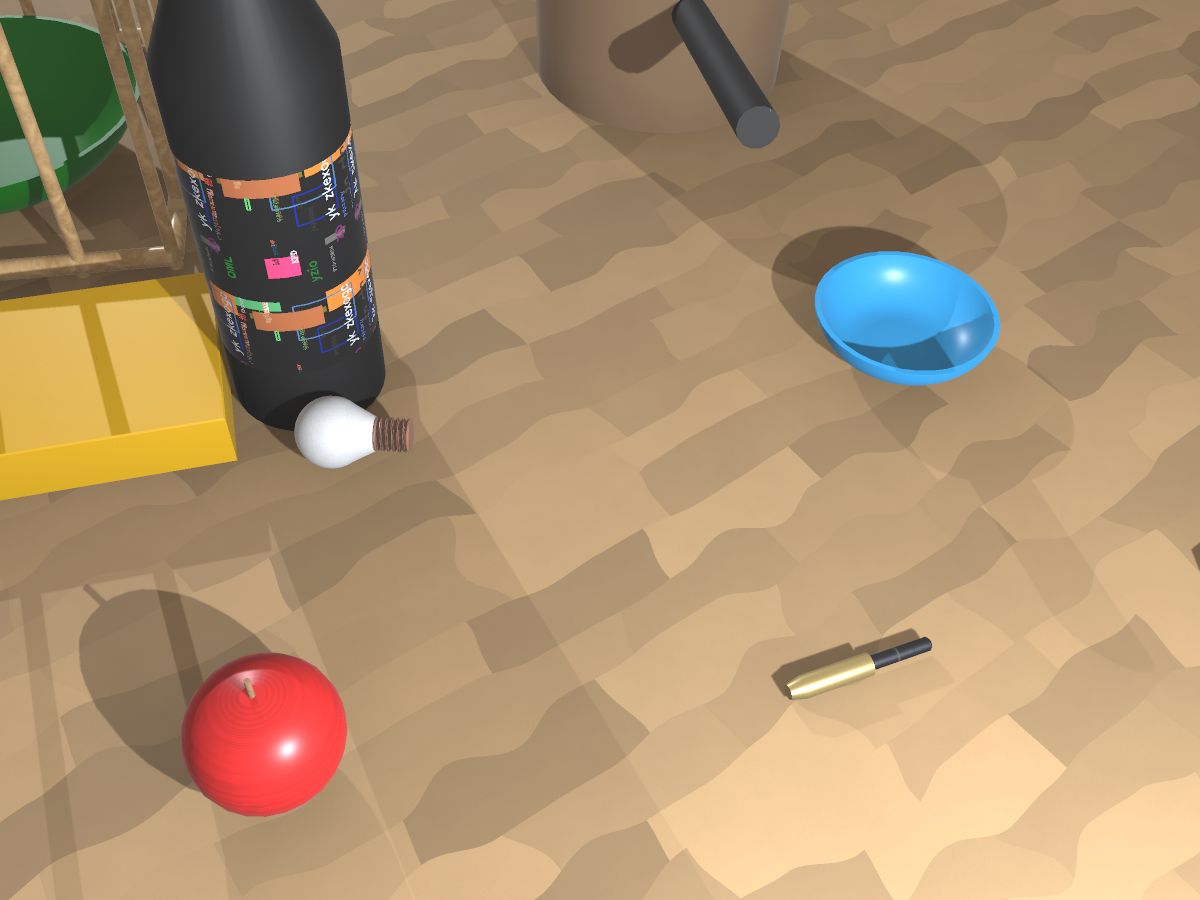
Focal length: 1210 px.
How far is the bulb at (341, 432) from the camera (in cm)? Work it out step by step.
Actual span: about 5.4 cm
Edge pixels: (295, 432), (413, 432)
Span in pixels = 413 - 295 = 118 px
Depth = focal length * actual span / span in pixels = 1210 * 5.4 / 118 = 55.4 cm
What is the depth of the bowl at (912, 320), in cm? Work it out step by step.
Actual span: about 9.6 cm
Edge pixels: (815, 298), (996, 339)
Span in pixels = sqrt((996 - 815)^2 + (339 - 298)^2) = 186 px
Depth = focal length * actual span / span in pixels = 1210 * 9.6 / 186 = 62.5 cm
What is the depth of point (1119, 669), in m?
0.526
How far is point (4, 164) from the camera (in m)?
0.732
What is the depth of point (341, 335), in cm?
56.8
